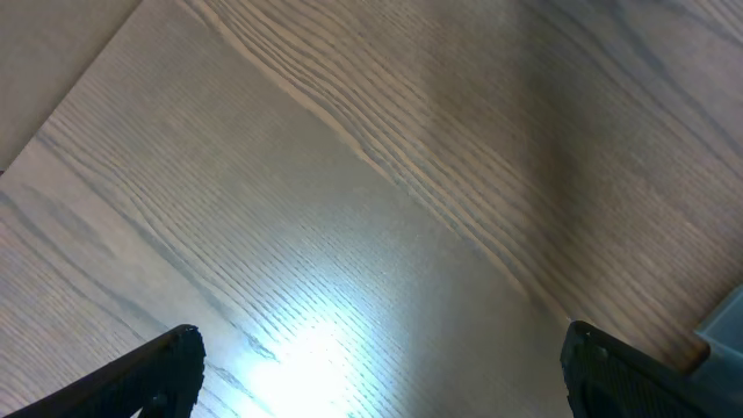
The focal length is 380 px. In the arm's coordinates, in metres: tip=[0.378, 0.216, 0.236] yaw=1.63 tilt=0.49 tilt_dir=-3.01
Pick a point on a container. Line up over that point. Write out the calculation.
Container: at (725, 319)
Spot straight below the gripper: (384, 255)
Error right in the picture ≈ 0.290 m
Error up in the picture ≈ -0.051 m
Picture right, in the arm's axes = (cos(yaw), sin(yaw)) = (cos(1.63), sin(1.63)) = (-0.059, 0.998)
Picture up, in the arm's axes = (-sin(yaw), cos(yaw)) = (-0.998, -0.059)
Move = error right * picture right + error up * picture up = 0.290 * (-0.059, 0.998) + (-0.051) * (-0.998, -0.059) = (0.034, 0.292) m
Target = tip + move = (0.378, 0.216) + (0.034, 0.292) = (0.412, 0.508) m
Distance to move = sqrt(0.034^2 + 0.292^2) = 0.294 m
Lined up before the move (within 0.02 m)? 0.294 >= 0.02, so no
